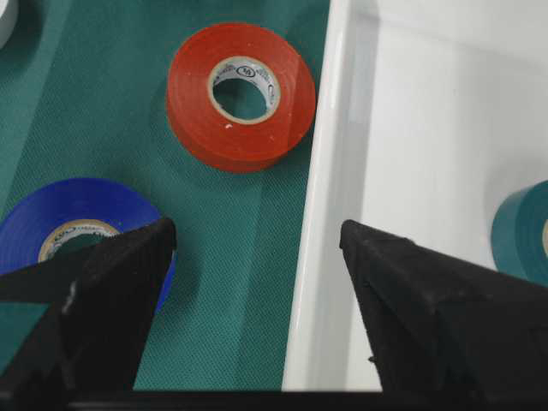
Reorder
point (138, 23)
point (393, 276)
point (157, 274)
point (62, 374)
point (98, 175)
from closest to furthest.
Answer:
1. point (62, 374)
2. point (393, 276)
3. point (157, 274)
4. point (98, 175)
5. point (138, 23)

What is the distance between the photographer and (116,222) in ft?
0.802

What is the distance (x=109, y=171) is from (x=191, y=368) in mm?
101

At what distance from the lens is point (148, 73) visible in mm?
284

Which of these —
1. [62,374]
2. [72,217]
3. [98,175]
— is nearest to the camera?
[62,374]

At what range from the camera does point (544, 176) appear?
1.074 ft

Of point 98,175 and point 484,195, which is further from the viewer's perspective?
point 484,195

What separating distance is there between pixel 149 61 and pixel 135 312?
0.628ft

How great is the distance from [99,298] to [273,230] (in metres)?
0.183

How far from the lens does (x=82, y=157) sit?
0.871 feet

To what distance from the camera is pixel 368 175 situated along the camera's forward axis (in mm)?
299

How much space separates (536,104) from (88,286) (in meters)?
0.321

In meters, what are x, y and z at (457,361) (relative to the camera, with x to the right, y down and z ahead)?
(0.028, 0.022, 0.082)

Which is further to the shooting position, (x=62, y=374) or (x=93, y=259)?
(x=93, y=259)

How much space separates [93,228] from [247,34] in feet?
0.403

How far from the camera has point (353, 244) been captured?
0.140 metres

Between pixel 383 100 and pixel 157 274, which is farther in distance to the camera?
pixel 383 100

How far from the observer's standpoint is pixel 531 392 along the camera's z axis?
0.258 ft

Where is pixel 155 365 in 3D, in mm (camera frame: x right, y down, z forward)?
(-52, 68, 250)

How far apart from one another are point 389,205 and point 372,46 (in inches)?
3.73

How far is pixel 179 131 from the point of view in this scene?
26.8 cm

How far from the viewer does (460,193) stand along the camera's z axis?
12.21 inches

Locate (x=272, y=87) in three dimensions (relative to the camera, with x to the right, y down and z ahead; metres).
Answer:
(0.001, -0.064, 0.282)
